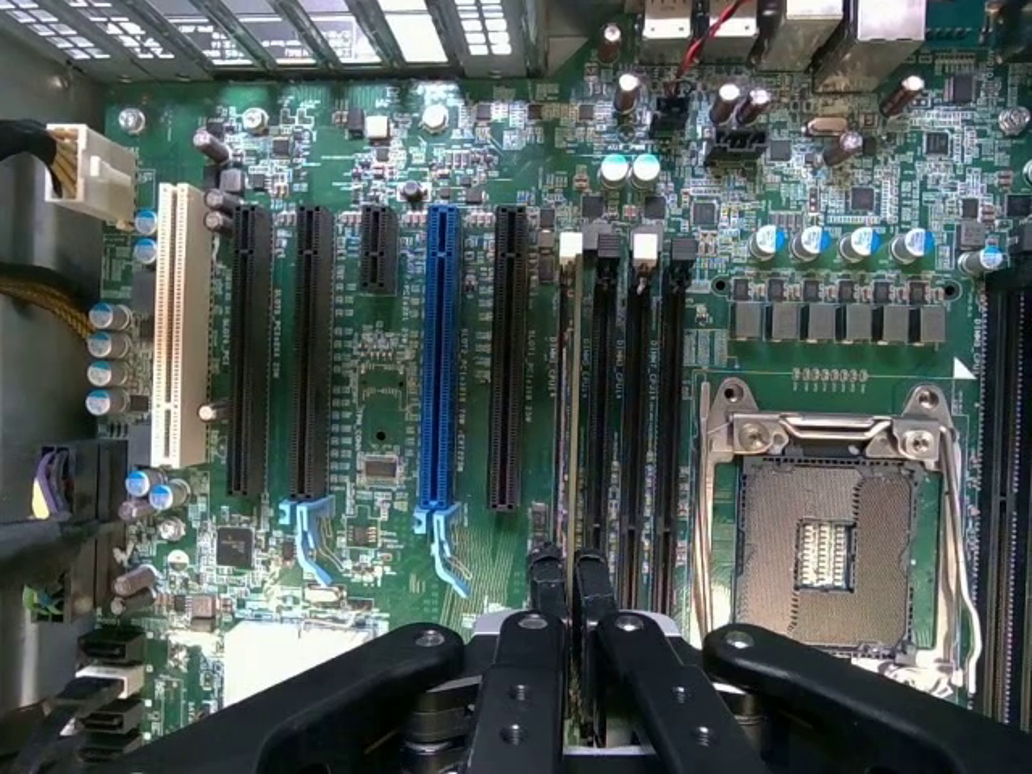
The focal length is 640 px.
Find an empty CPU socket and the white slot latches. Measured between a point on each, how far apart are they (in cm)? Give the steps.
Empty CPU socket: pixel (837, 540), depth ≈ 18.5 cm
White slot latches: pixel (571, 249), depth ≈ 17.5 cm
Offset in the image plane ≈ 11.5 cm
Depth offset = 18.5 - 17.5 = 1.0 cm
Total distance = sqrt(offset in the image plane^2 + depth offset^2) = sqrt(11.5^2 + 1.0^2) = 11.5 cm
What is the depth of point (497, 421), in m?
0.192
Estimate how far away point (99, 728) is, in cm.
19.8
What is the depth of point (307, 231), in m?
0.192
